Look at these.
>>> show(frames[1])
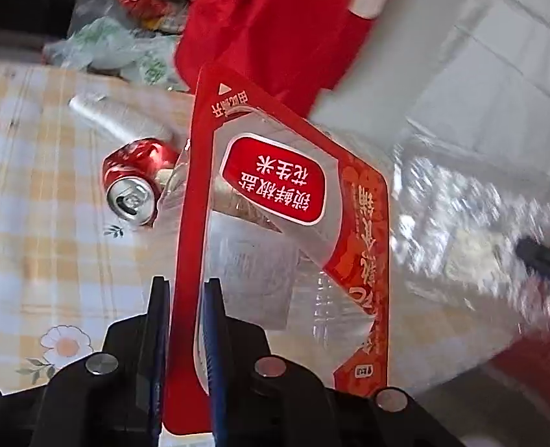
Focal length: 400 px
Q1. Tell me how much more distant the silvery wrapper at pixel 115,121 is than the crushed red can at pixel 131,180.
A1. about 12.3 cm

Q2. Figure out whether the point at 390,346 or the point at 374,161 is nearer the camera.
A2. the point at 390,346

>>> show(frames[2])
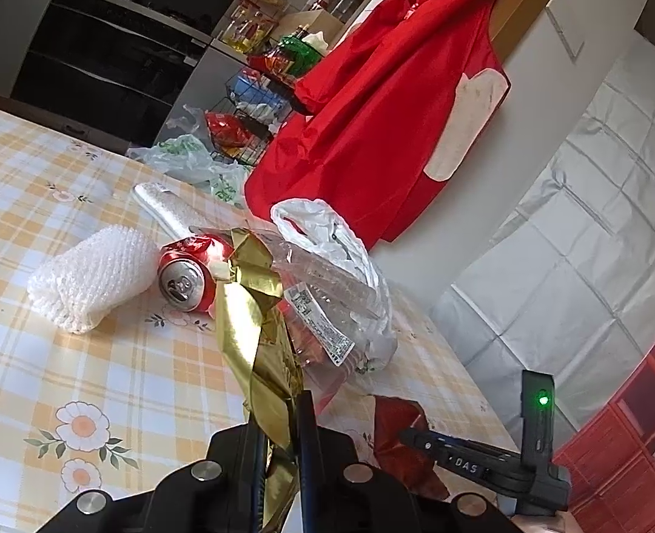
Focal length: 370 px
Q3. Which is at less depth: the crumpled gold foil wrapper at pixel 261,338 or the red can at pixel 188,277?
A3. the crumpled gold foil wrapper

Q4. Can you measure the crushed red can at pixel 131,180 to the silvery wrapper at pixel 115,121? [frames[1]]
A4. about 17.0 cm

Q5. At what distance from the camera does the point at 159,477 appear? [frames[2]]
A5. about 19.9 cm

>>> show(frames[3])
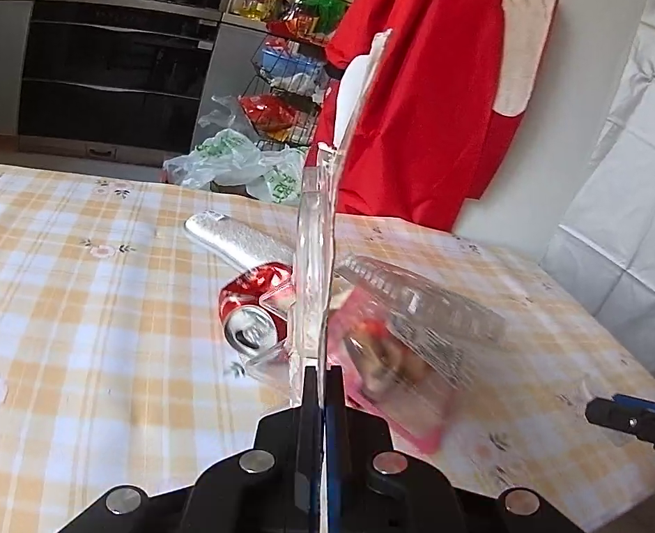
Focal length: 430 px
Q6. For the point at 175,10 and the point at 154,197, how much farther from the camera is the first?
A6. about 96.6 cm

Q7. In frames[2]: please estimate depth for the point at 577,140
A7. about 83.8 cm

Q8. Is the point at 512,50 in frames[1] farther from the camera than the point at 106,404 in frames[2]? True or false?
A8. true

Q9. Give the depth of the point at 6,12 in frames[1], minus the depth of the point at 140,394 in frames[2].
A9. 116.4 cm

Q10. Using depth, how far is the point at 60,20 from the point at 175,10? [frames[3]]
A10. about 54.2 cm

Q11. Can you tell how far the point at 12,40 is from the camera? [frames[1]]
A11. about 151.5 cm

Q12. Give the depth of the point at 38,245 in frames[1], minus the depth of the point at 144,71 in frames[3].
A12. -137.3 cm

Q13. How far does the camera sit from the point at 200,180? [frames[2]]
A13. about 120.9 cm

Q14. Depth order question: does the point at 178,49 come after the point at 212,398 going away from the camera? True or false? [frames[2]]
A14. true

